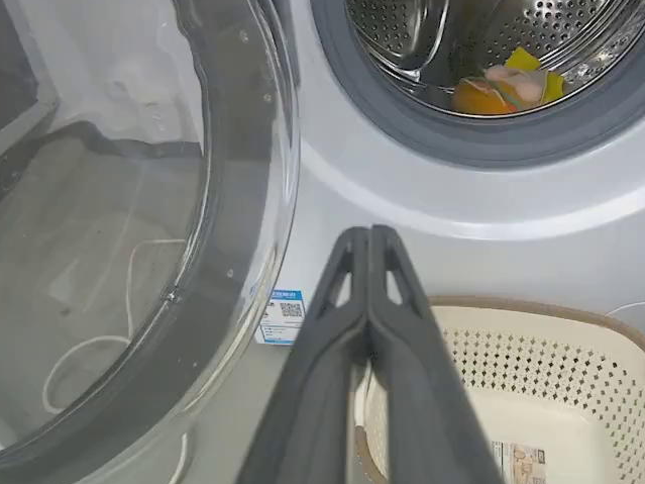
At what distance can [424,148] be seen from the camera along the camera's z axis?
0.485 m

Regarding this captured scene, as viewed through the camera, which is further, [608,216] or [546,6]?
[546,6]

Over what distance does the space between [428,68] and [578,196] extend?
1.369ft

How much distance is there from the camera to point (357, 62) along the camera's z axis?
435 mm

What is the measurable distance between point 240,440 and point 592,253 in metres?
0.478

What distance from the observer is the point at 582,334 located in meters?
0.539

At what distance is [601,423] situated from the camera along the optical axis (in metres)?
0.568

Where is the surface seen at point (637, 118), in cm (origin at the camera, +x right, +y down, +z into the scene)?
(28.9, -11.2, 41.8)

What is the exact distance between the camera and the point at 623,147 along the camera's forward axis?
0.439 meters

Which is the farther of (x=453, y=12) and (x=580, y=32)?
(x=453, y=12)

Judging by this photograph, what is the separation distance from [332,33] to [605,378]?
19.03 inches

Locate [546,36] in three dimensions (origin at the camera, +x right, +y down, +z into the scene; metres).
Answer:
(0.334, -0.307, 0.690)

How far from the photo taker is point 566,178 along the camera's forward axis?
47.3 cm

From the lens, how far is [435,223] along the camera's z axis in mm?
531

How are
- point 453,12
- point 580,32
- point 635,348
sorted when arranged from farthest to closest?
1. point 453,12
2. point 580,32
3. point 635,348

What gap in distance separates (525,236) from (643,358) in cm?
17.5

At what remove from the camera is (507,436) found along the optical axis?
590 millimetres

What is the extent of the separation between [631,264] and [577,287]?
0.063 meters

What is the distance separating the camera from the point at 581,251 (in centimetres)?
50.7

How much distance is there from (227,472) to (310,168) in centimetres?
38.2

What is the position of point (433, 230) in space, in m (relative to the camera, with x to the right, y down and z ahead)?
(0.121, -0.011, 0.530)

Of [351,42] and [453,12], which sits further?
[453,12]

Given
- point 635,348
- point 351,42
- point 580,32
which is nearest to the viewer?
point 351,42
